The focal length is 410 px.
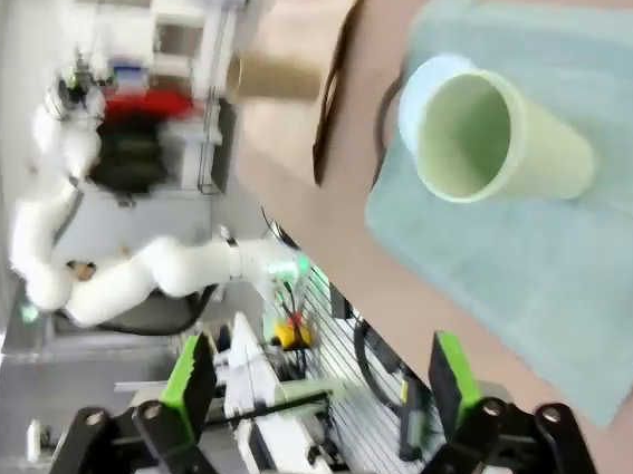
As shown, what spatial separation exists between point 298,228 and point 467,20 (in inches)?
20.22

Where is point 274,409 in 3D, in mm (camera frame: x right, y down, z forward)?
(-86, 352, 772)

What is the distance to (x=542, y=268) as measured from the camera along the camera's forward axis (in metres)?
0.34

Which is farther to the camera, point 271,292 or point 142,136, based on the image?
point 142,136

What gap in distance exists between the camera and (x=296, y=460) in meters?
1.04

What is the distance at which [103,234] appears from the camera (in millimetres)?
3992

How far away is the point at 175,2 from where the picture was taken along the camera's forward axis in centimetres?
333.7

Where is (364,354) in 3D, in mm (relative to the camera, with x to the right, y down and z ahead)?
(104, 255, 852)

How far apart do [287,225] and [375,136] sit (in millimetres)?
329

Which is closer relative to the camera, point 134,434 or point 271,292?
point 134,434

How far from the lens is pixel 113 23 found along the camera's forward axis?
121.92 inches

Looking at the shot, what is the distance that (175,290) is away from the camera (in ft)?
3.08

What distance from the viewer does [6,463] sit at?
185.9 cm

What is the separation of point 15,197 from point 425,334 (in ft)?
13.90

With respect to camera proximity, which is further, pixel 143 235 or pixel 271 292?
pixel 143 235

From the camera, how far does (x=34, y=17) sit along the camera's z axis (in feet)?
8.61

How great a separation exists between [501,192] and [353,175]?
413 mm

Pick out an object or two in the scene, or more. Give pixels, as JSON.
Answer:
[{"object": "pale green cup", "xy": [507, 151]}]
